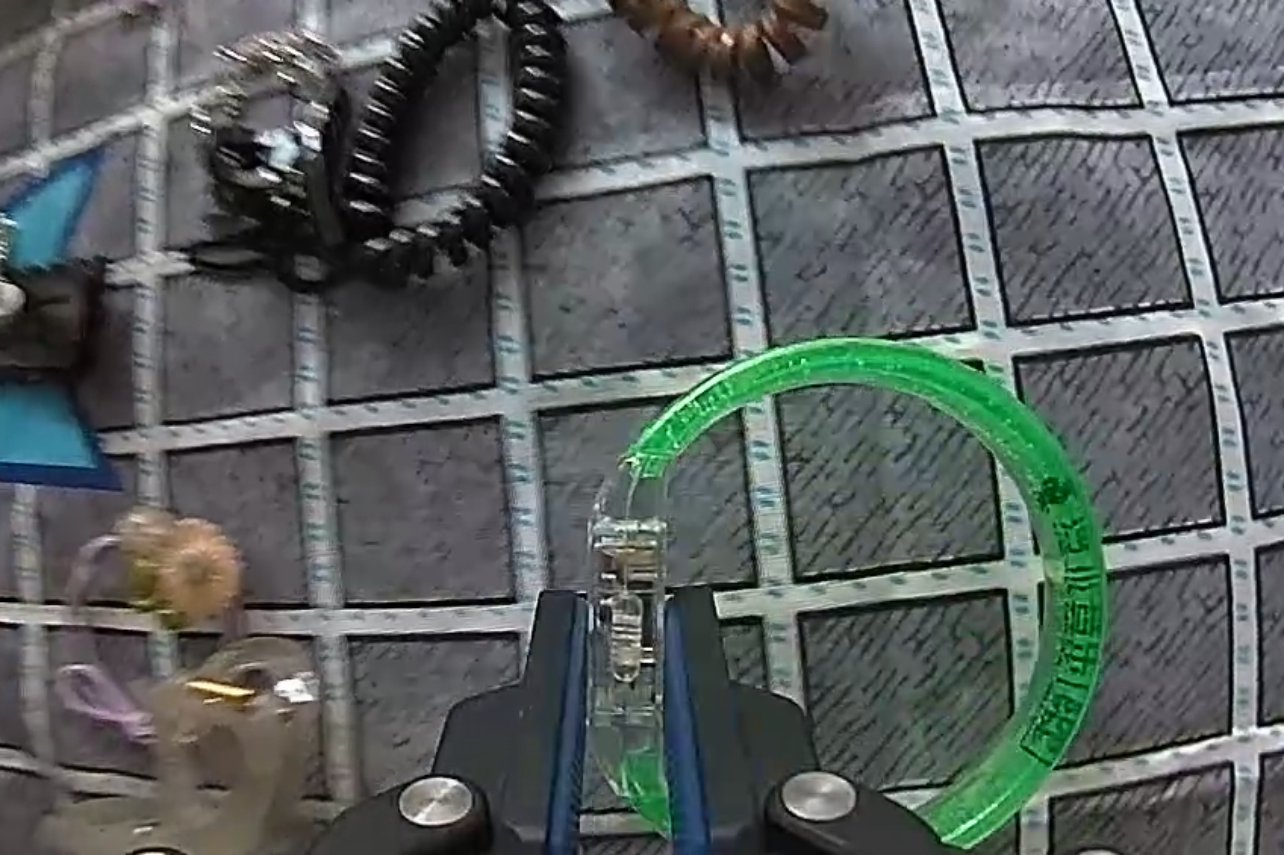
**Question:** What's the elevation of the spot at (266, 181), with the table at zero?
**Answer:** Around 18 millimetres.

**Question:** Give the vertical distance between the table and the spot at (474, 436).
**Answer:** Around 0 millimetres.

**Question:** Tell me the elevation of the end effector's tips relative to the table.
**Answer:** Around 32 millimetres.

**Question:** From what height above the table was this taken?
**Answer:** Around 162 millimetres.

